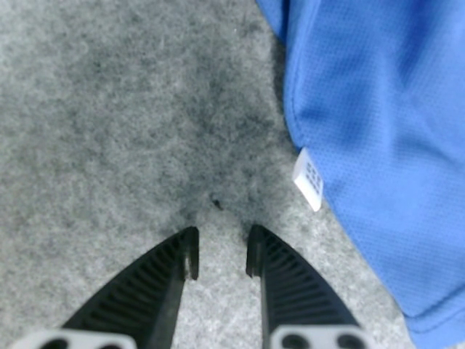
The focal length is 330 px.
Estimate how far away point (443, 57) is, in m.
0.114
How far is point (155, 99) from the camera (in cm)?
11.7
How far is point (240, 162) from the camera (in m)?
0.120
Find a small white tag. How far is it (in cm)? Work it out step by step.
Pixel: (309, 179)
Endpoints: (296, 159), (320, 204)
Apparent size = sqrt((320 - 296)^2 + (204 - 159)^2) = 51 px
Physical size: about 1.8 cm
Distance = focal length * physical size / apparent size = 330 * 1.8 / 51 = 11.6 cm
